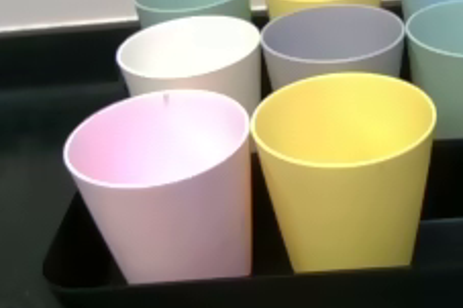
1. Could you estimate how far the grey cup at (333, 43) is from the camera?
approximately 38.6 cm
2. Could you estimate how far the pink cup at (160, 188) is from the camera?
approximately 25.1 cm
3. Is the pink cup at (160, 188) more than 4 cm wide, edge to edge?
yes
